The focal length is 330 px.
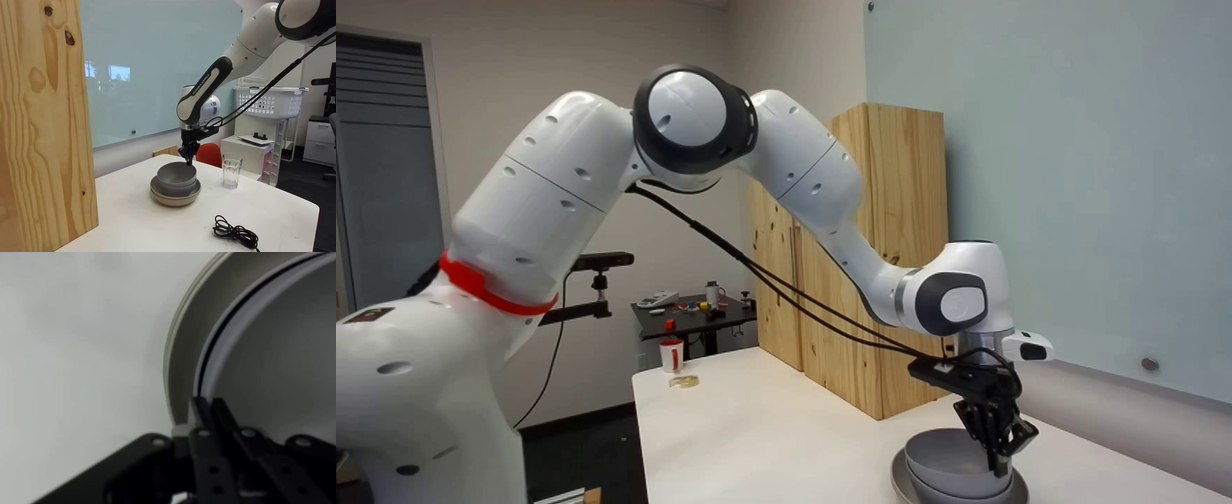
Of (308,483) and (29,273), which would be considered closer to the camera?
(308,483)

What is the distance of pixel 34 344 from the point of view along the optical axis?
282 millimetres

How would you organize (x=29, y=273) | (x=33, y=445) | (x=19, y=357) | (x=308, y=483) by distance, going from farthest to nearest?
1. (x=33, y=445)
2. (x=19, y=357)
3. (x=29, y=273)
4. (x=308, y=483)

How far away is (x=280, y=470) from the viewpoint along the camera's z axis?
0.323ft

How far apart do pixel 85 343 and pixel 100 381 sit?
0.036 m

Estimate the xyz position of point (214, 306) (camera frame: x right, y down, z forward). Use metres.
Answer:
(0.036, -0.055, 0.258)

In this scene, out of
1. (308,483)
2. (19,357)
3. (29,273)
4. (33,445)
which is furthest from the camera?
(33,445)

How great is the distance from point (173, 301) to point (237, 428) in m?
0.159

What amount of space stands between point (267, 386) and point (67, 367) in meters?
0.170

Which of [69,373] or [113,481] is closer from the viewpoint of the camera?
[113,481]

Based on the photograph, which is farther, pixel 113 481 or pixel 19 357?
pixel 19 357

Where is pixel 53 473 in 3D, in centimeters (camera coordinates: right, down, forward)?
(-11.9, 9.9, 33.2)

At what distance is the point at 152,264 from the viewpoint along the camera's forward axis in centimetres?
25.8

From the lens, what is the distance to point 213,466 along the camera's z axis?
0.325 ft

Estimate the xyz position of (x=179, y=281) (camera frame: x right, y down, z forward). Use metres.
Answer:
(0.009, -0.077, 0.262)

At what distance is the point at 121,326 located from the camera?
0.276 m

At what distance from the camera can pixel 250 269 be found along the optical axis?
25.0cm

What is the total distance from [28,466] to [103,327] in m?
0.171

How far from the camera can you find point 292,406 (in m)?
0.267

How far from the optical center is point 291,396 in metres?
0.266

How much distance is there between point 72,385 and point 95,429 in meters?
0.049

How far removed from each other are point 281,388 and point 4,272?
0.790 feet

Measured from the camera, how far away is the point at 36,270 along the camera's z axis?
0.853 ft
